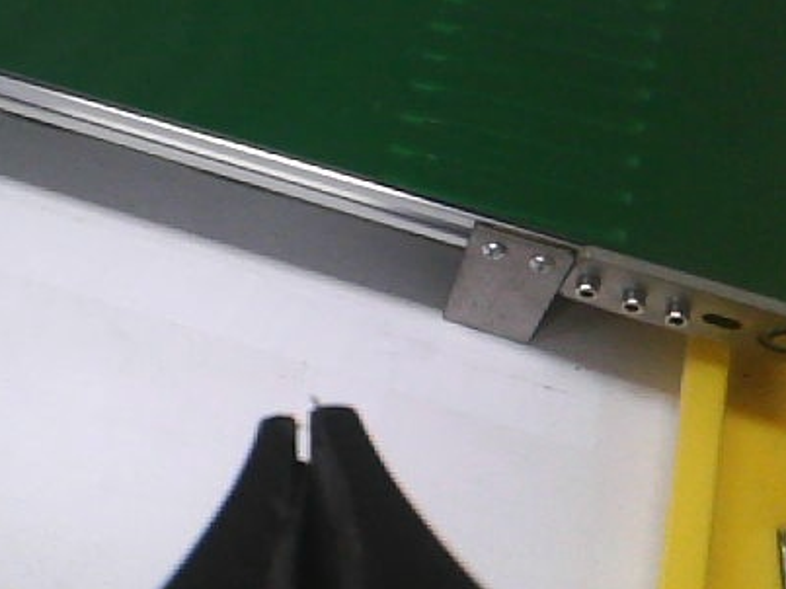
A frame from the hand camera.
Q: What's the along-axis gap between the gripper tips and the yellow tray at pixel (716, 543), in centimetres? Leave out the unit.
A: 17.1
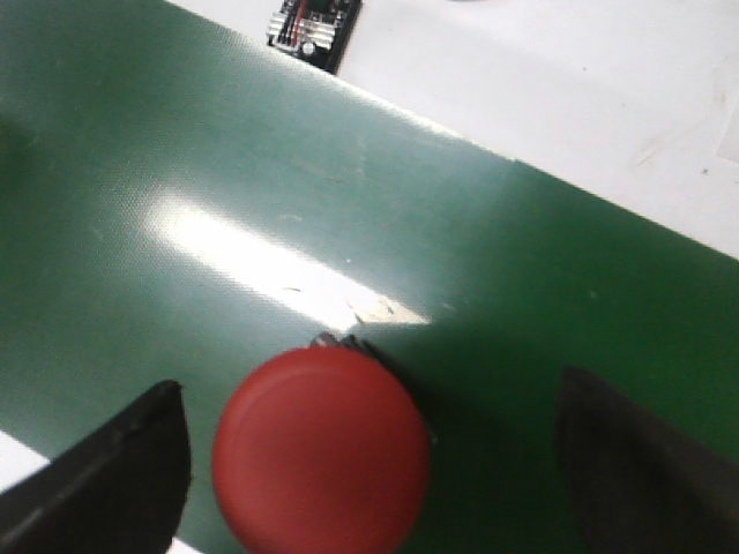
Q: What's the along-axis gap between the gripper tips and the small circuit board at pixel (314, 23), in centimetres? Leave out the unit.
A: 17.9
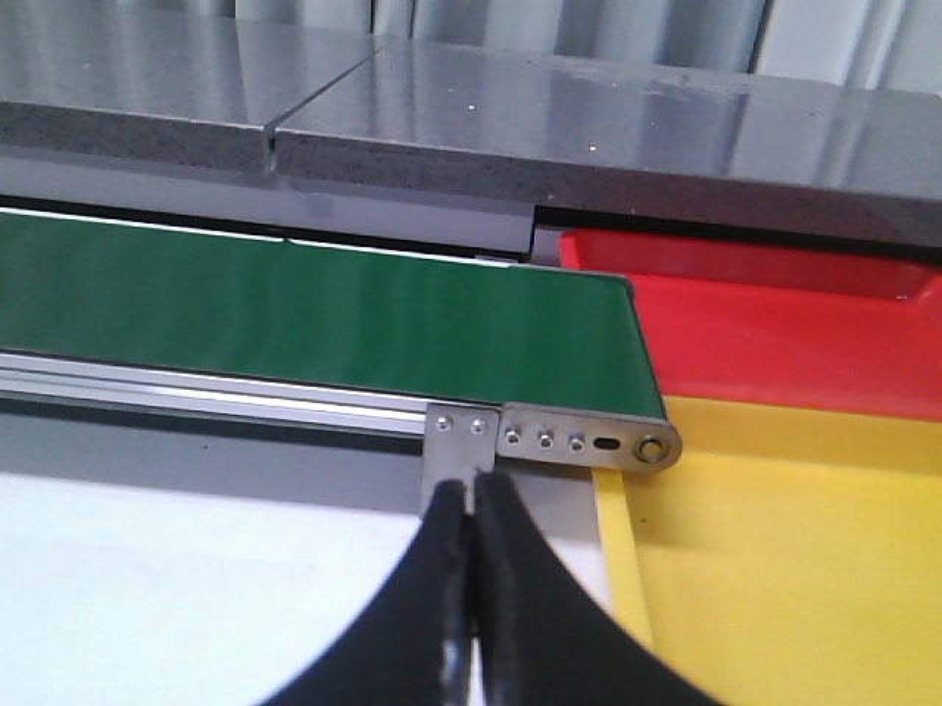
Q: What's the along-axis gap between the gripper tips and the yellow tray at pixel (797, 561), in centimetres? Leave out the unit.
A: 19.1
